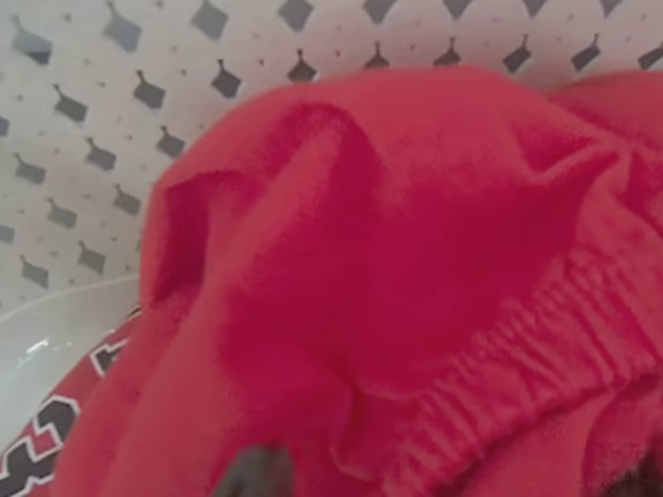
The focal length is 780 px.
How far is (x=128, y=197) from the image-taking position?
205mm

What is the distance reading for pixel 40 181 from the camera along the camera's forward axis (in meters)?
0.20

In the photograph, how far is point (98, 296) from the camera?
0.20 m

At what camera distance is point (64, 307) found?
19.8 cm

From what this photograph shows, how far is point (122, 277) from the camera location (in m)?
0.20

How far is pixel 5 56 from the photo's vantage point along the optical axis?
190 mm
